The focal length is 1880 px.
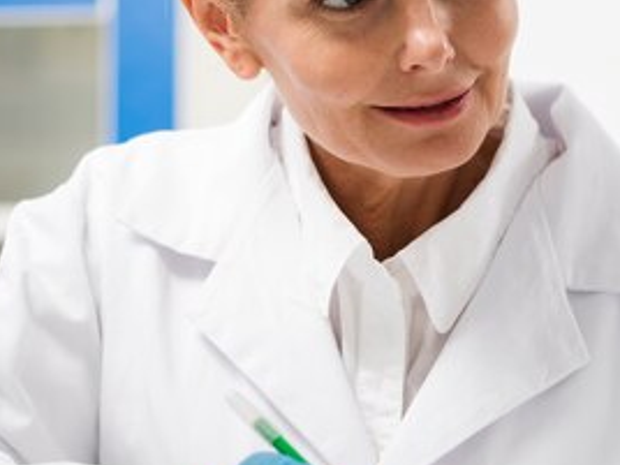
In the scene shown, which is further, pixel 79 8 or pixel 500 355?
pixel 79 8

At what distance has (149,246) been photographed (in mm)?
2182

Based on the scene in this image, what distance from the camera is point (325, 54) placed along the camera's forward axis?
193 cm

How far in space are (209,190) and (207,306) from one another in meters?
0.16

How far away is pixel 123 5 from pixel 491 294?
79.7 inches

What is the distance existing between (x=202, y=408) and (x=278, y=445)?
63 cm

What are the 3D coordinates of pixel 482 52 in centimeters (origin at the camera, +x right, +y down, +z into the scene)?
(17, -18, 190)

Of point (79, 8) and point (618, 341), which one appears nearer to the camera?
point (618, 341)

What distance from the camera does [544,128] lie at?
219cm

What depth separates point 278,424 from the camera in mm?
1995

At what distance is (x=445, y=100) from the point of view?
1910mm

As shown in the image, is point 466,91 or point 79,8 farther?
point 79,8

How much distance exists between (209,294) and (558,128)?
0.45 metres

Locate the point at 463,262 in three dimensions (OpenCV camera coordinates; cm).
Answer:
(17, 3, 205)

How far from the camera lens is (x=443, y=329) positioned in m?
2.03

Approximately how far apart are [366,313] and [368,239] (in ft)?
0.40

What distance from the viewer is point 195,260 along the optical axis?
216cm

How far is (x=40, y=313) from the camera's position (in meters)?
2.15

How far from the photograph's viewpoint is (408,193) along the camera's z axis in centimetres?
213

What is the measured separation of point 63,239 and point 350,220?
1.14ft

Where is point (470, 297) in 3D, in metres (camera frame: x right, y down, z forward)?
(0.18, 0.07, 2.05)
